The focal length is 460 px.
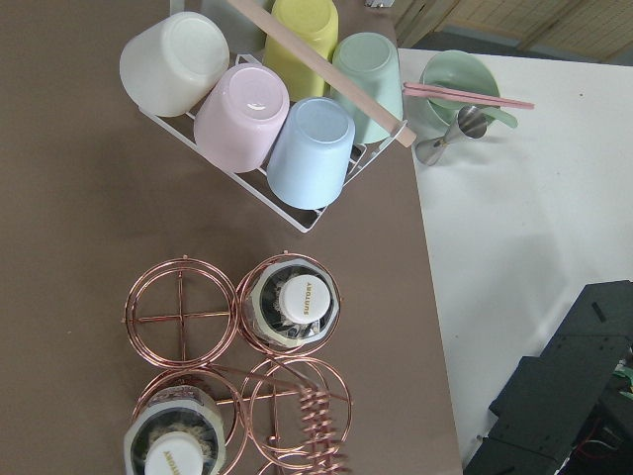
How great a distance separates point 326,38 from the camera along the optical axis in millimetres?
391

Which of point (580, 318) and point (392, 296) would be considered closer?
point (392, 296)

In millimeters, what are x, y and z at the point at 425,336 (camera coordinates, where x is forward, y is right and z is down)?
(539, 127, 113)

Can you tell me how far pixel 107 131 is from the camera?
48.0 centimetres

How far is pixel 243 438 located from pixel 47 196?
1.011 feet

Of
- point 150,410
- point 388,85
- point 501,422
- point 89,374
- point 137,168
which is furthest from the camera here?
point 501,422

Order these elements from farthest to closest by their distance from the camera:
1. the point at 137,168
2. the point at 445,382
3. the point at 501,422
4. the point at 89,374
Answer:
the point at 501,422 → the point at 445,382 → the point at 137,168 → the point at 89,374

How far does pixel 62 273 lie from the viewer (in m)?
0.442

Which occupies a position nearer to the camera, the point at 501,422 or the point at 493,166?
the point at 501,422

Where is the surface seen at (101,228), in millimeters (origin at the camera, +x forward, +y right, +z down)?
(460, -216, -12)

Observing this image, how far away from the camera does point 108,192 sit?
0.469 m

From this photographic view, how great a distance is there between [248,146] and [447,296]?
0.410m

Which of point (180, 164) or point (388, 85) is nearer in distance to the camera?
point (388, 85)

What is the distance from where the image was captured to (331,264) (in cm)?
52.4

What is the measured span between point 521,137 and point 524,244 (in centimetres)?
18.6

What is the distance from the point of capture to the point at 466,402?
0.647m

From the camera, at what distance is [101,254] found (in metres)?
0.455

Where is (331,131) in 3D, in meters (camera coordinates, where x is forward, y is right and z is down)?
(0.373, 0.012, -0.088)

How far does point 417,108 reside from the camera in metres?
0.703

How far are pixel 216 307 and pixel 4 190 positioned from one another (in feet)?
0.760

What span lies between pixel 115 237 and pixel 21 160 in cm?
11.7

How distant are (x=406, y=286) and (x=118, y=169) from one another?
344 mm

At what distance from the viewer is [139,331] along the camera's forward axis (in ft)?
1.485
